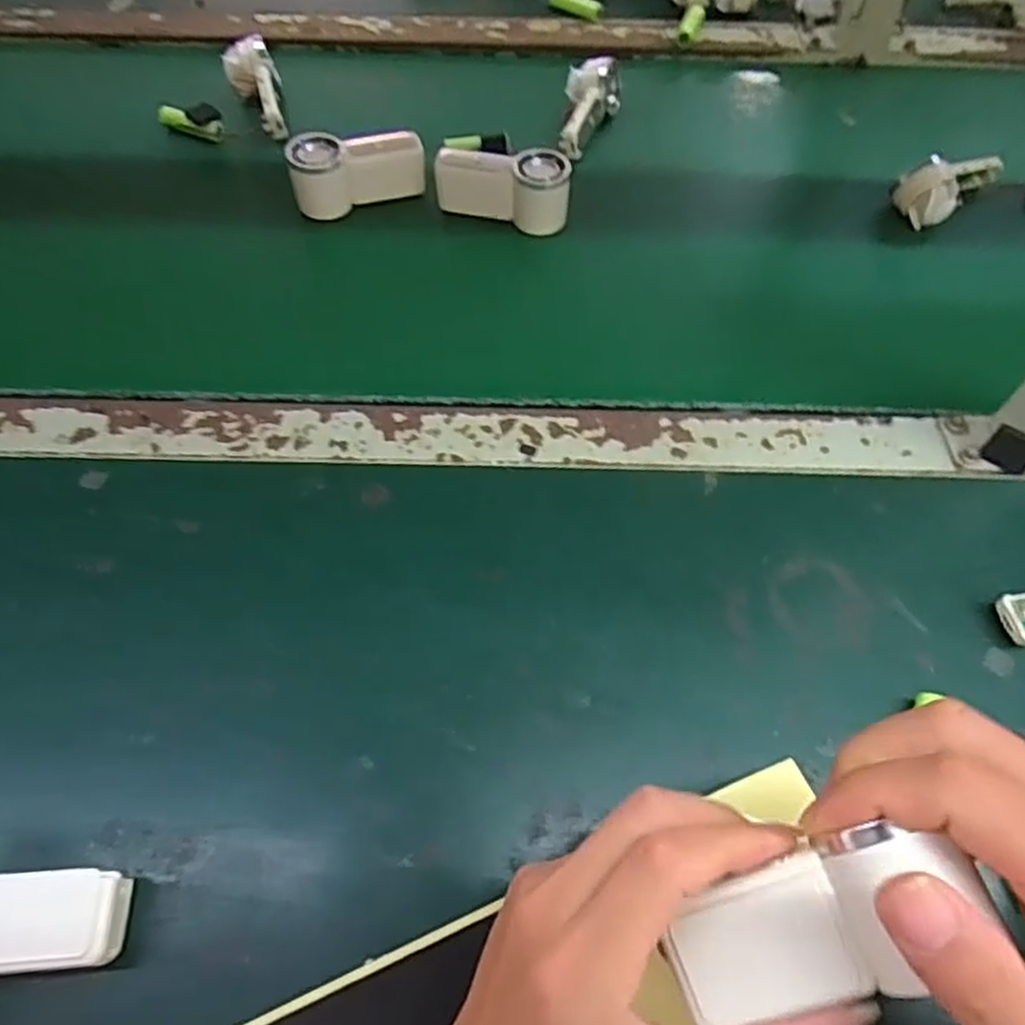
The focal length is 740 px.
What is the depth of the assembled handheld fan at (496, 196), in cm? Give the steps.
Endpoints: (436, 192), (570, 192)
Real span ≈ 9.6 cm
Span in the image = 570 − 436 = 134 px
Distance = focal length × real span ÷ span in the image = 740 × 9.6 ÷ 134 = 53.0 cm
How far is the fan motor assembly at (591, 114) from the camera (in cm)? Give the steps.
Endpoints: (592, 57), (578, 161)
Real span ≈ 8.3 cm
Span in the image = √((592 − 578)² + (161 − 57)²) = 105 px
Distance = focal length × real span ÷ span in the image = 740 × 8.3 ÷ 105 = 58.5 cm
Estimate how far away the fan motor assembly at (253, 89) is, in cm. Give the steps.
Endpoints: (236, 41), (286, 140)
Real span ≈ 8.9 cm
Span in the image = √((286 − 236)² + (140 − 41)²) = 111 px
Distance = focal length × real span ÷ span in the image = 740 × 8.9 ÷ 111 = 59.3 cm
